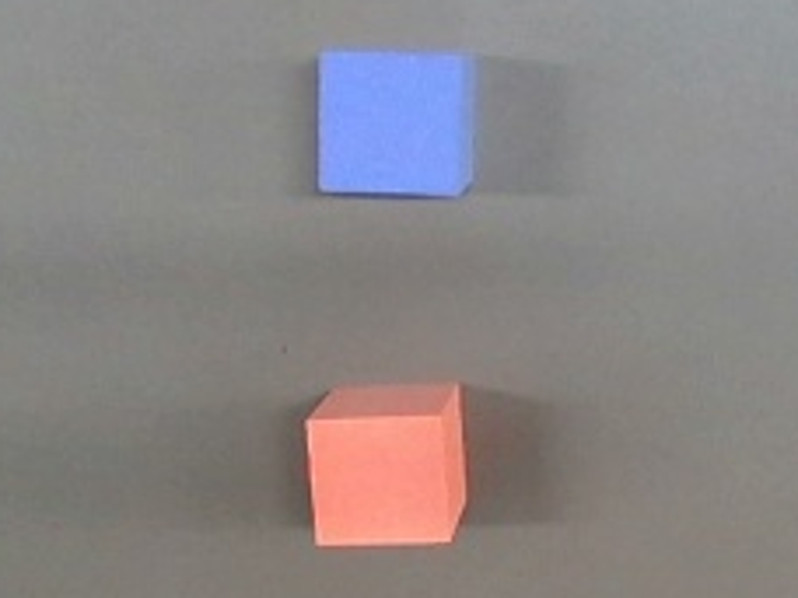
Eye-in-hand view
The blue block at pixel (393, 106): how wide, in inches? ~2.6 inches.
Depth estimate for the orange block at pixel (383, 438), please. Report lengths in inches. ~24.0 inches.
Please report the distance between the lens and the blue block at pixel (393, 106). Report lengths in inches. ~22.7 inches.
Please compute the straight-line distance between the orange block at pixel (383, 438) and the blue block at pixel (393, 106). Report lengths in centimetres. ~14.8 centimetres.
